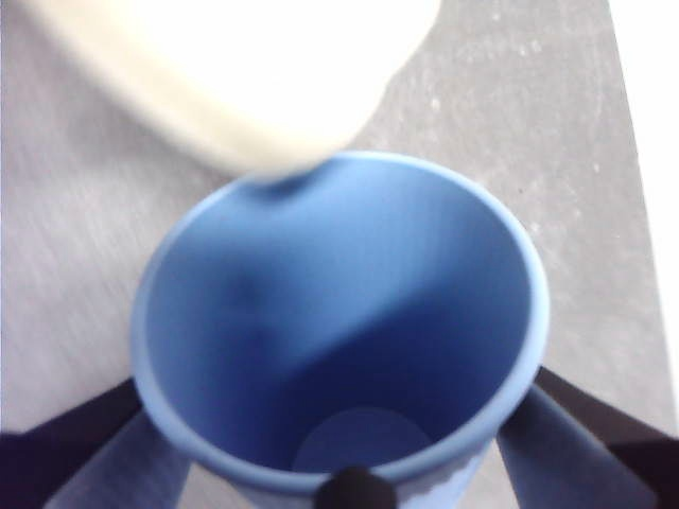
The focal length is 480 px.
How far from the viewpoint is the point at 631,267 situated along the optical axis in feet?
1.838

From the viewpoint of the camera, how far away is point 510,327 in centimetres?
9.7

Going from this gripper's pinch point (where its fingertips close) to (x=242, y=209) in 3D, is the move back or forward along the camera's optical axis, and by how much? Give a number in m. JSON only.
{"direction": "back", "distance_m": 0.023}

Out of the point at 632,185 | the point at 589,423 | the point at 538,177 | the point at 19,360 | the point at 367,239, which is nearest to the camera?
the point at 589,423

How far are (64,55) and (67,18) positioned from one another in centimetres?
2.7

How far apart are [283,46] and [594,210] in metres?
0.464

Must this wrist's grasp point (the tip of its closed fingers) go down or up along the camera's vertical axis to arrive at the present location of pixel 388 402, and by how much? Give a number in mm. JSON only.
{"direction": "down", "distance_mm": 25}

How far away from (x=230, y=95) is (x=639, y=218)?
0.600 meters

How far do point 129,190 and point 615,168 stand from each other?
522mm

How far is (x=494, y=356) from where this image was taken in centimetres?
10.6

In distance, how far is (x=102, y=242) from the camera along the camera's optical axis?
0.612 ft

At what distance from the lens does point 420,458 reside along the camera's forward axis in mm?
68

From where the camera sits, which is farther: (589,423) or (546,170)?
(546,170)

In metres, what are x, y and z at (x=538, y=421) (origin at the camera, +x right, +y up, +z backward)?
(0.039, -0.034, -0.097)

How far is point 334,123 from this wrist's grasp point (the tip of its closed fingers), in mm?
62

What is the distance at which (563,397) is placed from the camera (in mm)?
96

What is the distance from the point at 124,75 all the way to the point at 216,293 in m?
0.071

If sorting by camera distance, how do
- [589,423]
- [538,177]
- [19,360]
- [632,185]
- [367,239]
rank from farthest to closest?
[632,185] → [538,177] → [19,360] → [367,239] → [589,423]

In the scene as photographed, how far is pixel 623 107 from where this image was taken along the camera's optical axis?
1.826 ft

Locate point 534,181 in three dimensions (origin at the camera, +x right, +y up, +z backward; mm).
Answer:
(161, 62, -415)

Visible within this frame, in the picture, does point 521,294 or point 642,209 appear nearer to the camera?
point 521,294

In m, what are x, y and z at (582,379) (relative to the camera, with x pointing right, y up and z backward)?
(0.229, -0.123, -0.469)

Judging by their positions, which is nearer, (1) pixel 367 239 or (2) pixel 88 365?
(1) pixel 367 239

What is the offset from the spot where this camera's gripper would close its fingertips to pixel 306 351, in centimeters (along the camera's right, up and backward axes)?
(-1.3, -0.4, -1.1)

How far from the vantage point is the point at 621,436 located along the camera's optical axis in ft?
0.269

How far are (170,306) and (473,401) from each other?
0.248 ft

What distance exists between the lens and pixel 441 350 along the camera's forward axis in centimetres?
13.5
